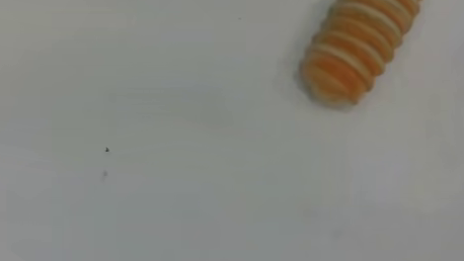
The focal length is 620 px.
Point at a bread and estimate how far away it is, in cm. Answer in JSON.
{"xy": [363, 27], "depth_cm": 48.8}
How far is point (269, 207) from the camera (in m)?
0.485
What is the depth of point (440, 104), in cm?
51.0
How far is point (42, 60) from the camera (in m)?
0.525
